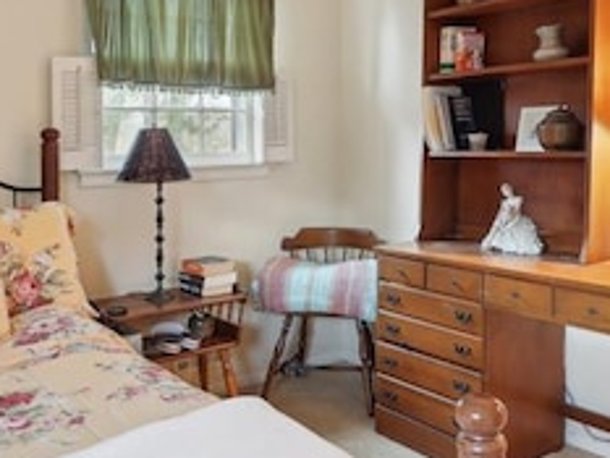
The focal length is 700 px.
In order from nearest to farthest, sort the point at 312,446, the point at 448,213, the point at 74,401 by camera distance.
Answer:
1. the point at 312,446
2. the point at 74,401
3. the point at 448,213

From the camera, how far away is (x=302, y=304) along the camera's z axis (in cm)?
328

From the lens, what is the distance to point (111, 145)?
10.4 feet

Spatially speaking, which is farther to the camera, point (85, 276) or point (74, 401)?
point (85, 276)

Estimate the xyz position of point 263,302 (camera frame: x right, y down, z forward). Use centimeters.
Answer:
(-21, 33, 336)

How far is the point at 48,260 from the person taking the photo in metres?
2.46

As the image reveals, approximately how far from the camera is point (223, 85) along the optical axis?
3.39 meters

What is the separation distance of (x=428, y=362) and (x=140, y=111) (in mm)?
1716

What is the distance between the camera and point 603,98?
8.44ft

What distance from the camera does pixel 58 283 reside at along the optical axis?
8.02 ft

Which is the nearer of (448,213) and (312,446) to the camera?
(312,446)

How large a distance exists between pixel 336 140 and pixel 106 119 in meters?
1.37

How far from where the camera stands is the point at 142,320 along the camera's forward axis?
285 cm

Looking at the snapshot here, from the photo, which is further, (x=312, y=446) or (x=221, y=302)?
(x=221, y=302)

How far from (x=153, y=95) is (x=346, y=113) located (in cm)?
117

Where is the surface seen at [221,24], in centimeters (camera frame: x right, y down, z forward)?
(-42, -102, 334)

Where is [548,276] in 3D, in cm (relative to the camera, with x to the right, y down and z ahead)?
(81, 15, 240)

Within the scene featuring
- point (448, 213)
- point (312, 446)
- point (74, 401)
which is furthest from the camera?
point (448, 213)

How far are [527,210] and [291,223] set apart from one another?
50.9 inches

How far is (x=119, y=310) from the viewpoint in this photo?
288 centimetres

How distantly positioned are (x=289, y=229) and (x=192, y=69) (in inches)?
40.5

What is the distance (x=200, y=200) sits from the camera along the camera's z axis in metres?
3.43

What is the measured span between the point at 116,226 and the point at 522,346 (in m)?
1.81
